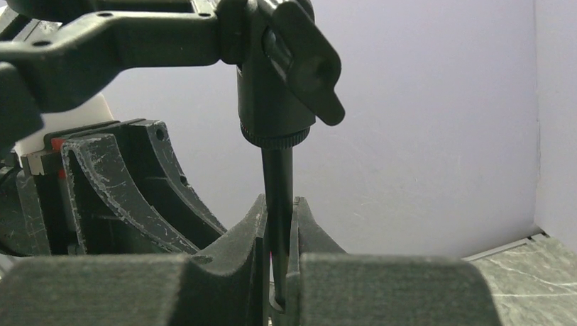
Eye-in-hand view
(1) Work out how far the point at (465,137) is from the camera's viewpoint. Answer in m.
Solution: 0.564 metres
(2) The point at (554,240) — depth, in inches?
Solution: 23.5 inches
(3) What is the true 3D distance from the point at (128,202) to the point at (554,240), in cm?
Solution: 76.7 centimetres
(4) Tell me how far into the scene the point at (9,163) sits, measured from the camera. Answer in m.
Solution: 0.181 metres
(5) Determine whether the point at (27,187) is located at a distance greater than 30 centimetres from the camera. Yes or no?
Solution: no
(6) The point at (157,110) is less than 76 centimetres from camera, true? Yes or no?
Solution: yes
